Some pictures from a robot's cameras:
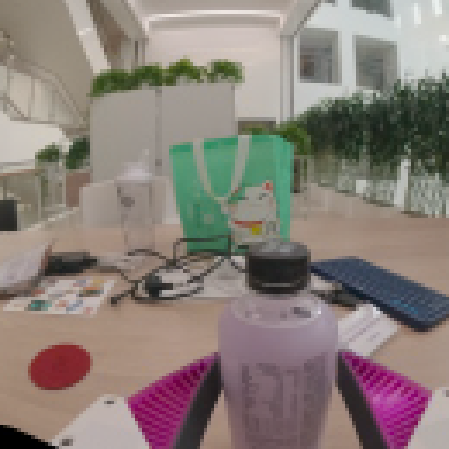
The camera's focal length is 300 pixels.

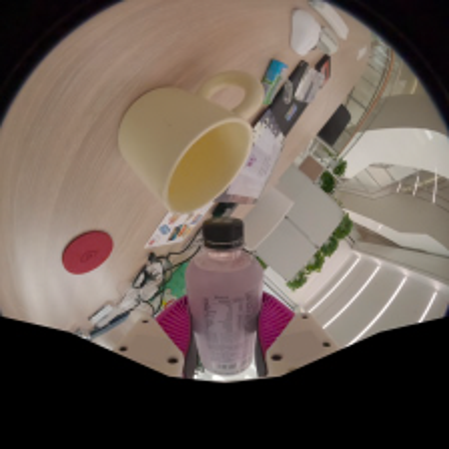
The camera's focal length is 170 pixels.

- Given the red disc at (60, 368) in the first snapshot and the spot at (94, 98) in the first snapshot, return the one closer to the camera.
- the red disc at (60, 368) in the first snapshot
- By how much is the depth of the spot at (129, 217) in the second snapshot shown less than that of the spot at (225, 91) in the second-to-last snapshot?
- 2.75 m
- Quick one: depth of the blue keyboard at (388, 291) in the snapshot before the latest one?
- roughly 0.42 m
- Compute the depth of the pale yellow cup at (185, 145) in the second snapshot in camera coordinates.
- roughly 0.09 m
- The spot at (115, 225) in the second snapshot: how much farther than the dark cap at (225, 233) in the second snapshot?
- roughly 0.11 m
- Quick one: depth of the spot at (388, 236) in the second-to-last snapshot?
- roughly 0.79 m
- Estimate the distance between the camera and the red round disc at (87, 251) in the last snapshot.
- roughly 0.18 m
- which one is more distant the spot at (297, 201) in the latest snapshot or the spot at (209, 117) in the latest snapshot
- the spot at (297, 201) in the latest snapshot
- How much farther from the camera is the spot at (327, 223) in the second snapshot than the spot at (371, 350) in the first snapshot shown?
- 2.35 m
